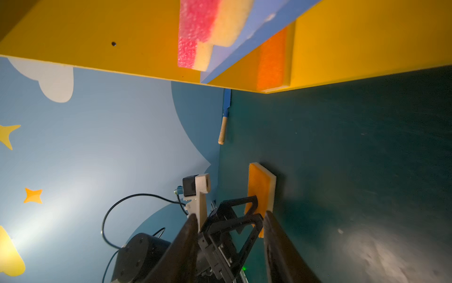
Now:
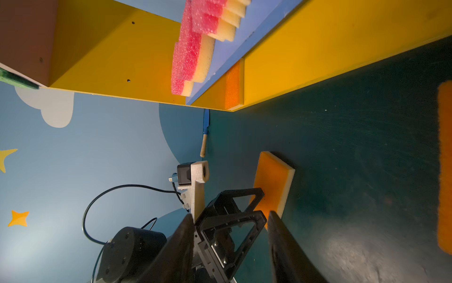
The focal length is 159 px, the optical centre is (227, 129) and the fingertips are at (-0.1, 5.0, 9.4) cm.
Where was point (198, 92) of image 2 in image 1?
[220, 65]
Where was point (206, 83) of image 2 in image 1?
[235, 51]
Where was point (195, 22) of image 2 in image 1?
out of view
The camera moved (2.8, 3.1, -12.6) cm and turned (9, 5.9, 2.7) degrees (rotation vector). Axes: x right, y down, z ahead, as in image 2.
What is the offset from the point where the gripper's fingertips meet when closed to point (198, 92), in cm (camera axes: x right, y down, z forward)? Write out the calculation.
Match in image 1: (220, 65)
Lens distortion: small
With the camera's turn undone = (220, 65) rotated by (-9, -5.9, -2.7) degrees = (202, 93)
Parallax in x = 202 - 198 = 4 px, too small to triangulate
Depth: about 29.7 cm
Right of the camera: about -5.5 cm
Down from the camera: about -6.6 cm
Offset = (right, down, depth) - fingertips = (-5.5, -6.6, 29.7) - (-0.1, 5.0, 9.4) = (-5.4, -11.6, 20.3) cm
Would closing now pinch that exact spot? no
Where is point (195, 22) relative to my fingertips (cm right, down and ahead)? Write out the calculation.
Match in image 1: out of view, so can't triangulate
Depth: about 17.8 cm
Right of the camera: about -3.7 cm
Down from the camera: about -11.2 cm
Offset = (right, down, depth) - fingertips = (-3.7, -11.2, 17.8) - (-0.1, 5.0, 9.4) = (-3.6, -16.2, 8.4) cm
Would closing now pinch that exact spot? no
